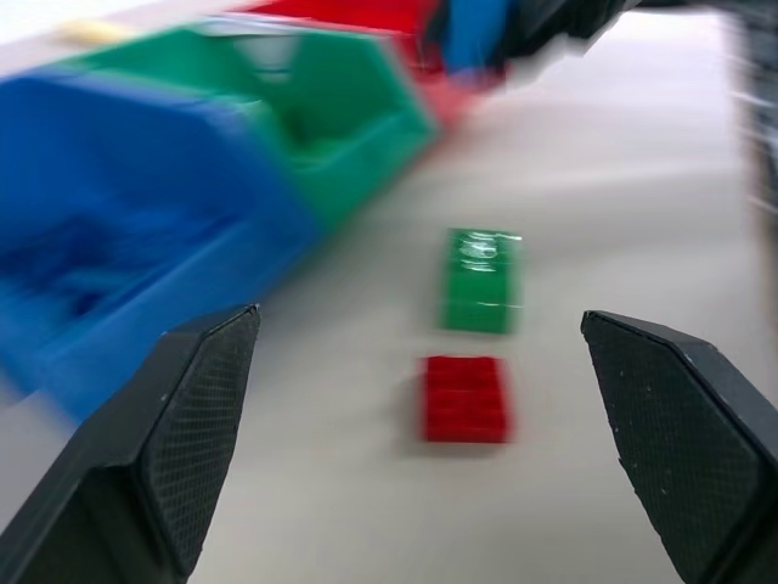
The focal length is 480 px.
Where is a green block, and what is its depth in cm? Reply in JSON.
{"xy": [481, 279], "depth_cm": 21.7}
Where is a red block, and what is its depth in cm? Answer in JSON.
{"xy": [466, 408], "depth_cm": 17.3}
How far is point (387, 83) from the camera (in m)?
0.294
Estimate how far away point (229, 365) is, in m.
0.082
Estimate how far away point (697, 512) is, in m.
0.066
